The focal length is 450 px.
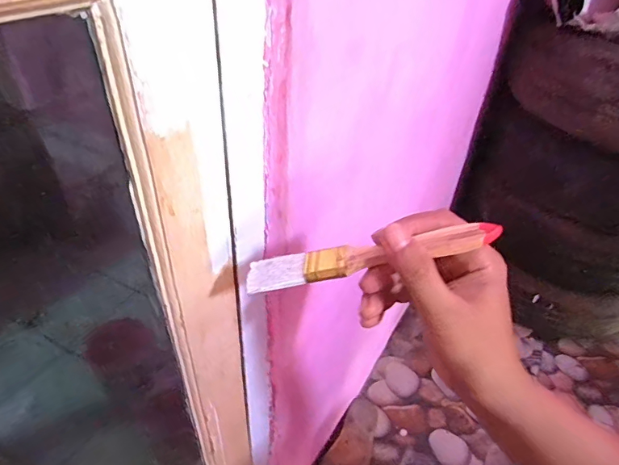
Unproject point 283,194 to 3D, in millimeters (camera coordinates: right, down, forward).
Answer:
(-19, -29, 356)

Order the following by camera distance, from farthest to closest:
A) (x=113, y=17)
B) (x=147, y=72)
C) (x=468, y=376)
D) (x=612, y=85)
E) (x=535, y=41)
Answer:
(x=535, y=41) → (x=612, y=85) → (x=468, y=376) → (x=147, y=72) → (x=113, y=17)

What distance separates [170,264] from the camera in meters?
0.29

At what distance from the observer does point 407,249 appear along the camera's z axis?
0.871ft

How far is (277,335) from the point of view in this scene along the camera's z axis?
1.557ft

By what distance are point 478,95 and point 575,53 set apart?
203 millimetres

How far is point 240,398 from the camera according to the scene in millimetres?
482

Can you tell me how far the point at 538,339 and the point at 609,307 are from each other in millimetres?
216

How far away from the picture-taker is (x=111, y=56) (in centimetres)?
21.2

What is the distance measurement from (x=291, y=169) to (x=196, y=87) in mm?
108

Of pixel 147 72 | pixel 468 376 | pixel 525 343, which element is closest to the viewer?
pixel 147 72

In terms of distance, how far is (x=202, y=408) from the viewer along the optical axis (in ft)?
1.33

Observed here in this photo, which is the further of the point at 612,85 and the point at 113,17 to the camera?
the point at 612,85

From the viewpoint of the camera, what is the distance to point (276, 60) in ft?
0.97

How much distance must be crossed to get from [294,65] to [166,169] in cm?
10.7

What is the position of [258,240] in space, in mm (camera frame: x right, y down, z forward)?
(-41, 9, 384)

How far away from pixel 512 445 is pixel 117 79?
0.33m

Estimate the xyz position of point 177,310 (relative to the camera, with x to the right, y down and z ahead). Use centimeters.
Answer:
(-9.0, 5.5, 31.9)

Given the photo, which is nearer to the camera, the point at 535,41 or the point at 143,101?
the point at 143,101

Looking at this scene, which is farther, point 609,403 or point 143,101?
point 609,403

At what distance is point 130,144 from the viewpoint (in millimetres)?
238

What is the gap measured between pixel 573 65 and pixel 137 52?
943 mm

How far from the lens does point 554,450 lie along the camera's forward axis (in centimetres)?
28.3
